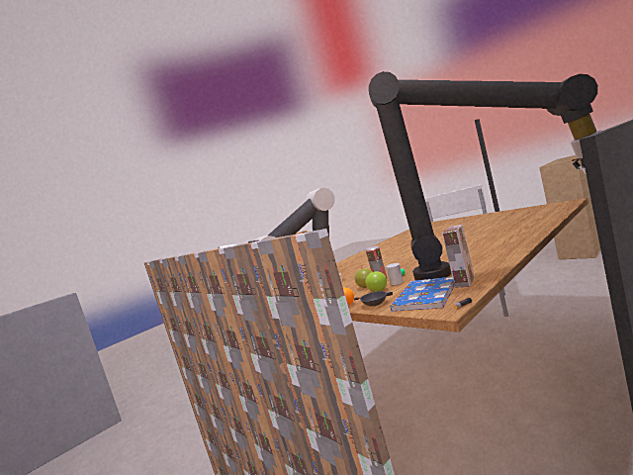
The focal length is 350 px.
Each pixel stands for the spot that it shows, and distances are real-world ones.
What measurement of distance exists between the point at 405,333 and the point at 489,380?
778 mm

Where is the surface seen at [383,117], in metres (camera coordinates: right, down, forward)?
(0.218, -0.393, 1.135)

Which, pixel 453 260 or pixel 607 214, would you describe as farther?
pixel 453 260

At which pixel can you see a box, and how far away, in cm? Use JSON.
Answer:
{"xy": [458, 255], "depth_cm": 101.0}

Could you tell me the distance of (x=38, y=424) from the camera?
2038mm

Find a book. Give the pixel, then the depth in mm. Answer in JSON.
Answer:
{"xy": [424, 295], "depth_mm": 999}

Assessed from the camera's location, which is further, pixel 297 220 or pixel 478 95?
pixel 297 220

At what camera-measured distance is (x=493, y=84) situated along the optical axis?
1.052m

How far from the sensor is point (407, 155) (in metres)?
1.134

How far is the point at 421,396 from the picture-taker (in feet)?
5.572

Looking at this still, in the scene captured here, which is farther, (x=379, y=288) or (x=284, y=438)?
(x=379, y=288)

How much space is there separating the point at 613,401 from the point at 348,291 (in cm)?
116.3

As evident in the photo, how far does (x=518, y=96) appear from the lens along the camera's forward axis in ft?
3.407

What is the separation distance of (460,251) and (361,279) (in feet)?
1.252

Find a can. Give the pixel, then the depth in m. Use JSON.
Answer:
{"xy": [375, 259], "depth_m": 1.297}

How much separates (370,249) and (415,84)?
577 millimetres

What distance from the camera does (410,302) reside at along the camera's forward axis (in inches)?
38.38

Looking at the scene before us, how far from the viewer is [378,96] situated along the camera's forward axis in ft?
3.625

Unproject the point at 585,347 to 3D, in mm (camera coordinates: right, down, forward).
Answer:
(1331, 547, 1720)

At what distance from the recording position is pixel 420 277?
117.2 centimetres
